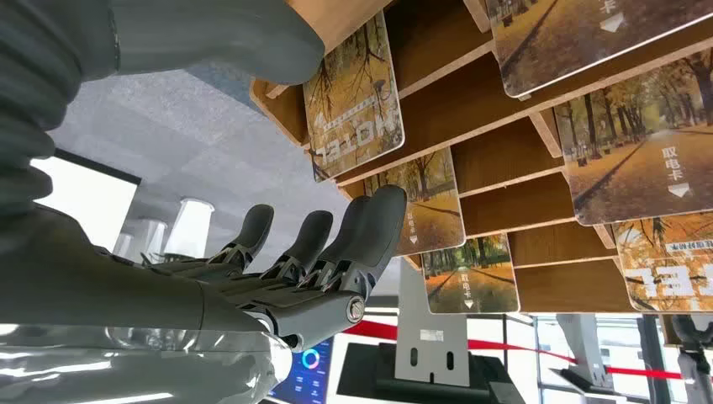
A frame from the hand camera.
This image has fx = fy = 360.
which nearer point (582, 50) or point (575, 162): point (582, 50)
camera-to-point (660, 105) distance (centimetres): 9.5
